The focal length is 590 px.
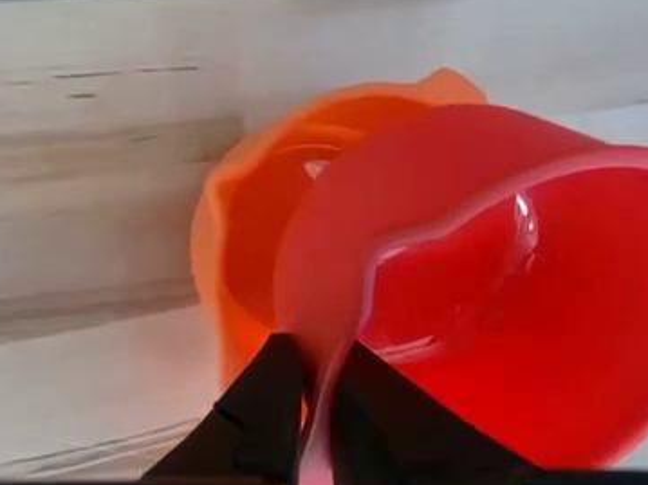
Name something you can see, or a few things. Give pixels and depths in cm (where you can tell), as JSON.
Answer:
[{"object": "red cup", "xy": [533, 292], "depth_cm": 14.6}, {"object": "orange cup", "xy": [244, 202]}]

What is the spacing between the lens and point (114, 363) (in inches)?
6.80

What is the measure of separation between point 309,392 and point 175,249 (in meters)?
0.098

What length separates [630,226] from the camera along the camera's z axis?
0.131 metres

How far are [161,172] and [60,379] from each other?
0.228ft

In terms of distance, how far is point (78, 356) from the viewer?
0.168 metres

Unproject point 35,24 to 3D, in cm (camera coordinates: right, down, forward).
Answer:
(-8.0, -6.0, 15.4)

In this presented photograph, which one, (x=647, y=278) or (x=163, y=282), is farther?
(x=163, y=282)

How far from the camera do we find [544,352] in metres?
0.142

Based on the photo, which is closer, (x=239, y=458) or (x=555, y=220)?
(x=239, y=458)

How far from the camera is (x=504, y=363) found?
0.473 feet

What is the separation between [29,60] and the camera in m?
0.154

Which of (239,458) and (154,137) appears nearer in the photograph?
(239,458)

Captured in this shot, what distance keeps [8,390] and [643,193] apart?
0.168 meters

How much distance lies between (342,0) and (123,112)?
0.079m

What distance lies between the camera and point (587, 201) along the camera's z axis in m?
0.135

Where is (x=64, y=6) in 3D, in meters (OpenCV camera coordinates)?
(-0.072, -0.066, 0.157)

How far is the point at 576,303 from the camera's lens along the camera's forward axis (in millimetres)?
141
